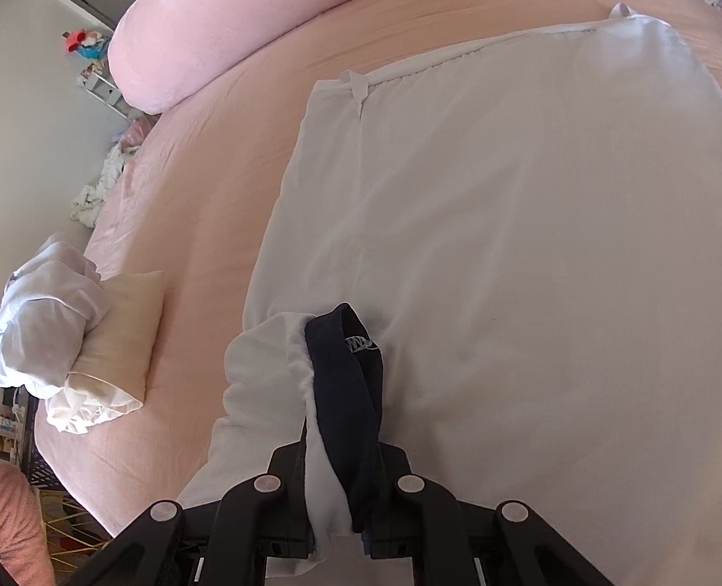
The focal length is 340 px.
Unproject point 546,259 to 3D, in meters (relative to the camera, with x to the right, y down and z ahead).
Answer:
(0.075, -0.015, 0.122)

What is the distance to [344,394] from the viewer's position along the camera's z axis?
0.10 metres

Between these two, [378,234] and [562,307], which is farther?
[378,234]

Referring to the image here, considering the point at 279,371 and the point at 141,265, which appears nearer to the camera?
the point at 279,371

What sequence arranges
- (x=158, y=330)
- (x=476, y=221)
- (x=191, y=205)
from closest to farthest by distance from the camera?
(x=476, y=221), (x=158, y=330), (x=191, y=205)

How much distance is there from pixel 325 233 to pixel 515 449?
148 millimetres

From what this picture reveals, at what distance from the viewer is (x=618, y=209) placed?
113 mm

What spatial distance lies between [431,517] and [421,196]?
14.7cm

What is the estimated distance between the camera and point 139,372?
0.721 ft

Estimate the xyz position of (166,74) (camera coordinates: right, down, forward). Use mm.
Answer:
(-481, -584, 632)

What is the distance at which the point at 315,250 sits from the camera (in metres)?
0.19

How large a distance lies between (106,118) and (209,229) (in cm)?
233.1

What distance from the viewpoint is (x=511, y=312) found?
0.394 feet

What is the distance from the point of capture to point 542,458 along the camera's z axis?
0.09 meters

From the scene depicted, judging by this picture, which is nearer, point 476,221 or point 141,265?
point 476,221

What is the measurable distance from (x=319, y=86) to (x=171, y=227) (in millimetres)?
225

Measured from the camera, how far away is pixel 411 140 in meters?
0.20

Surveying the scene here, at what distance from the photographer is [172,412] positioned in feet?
0.66

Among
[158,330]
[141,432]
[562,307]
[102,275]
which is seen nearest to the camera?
[562,307]

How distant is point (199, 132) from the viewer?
492mm

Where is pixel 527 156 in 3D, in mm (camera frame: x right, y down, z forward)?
(85, -71, 149)

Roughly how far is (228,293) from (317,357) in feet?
0.47

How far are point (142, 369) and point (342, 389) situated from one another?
0.698 feet
